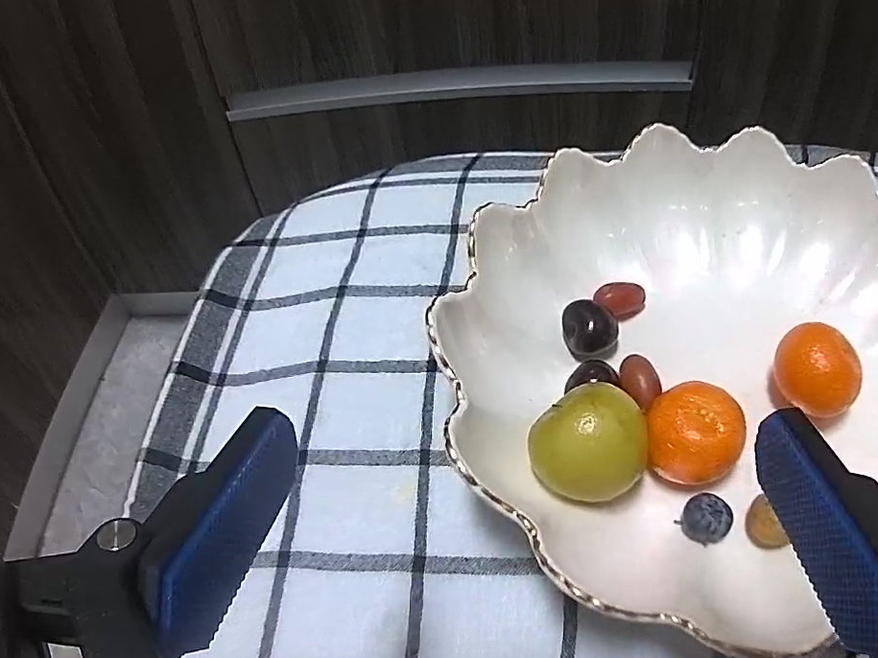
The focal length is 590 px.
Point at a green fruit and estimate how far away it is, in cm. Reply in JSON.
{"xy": [587, 442], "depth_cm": 21.1}
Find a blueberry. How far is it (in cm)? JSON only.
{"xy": [705, 517], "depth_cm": 21.1}
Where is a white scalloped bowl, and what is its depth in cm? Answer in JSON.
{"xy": [772, 220], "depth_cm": 32.9}
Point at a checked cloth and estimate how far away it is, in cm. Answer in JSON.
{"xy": [360, 364], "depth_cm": 29.8}
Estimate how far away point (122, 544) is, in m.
0.062
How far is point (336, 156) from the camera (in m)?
0.730
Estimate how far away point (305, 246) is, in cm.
36.7
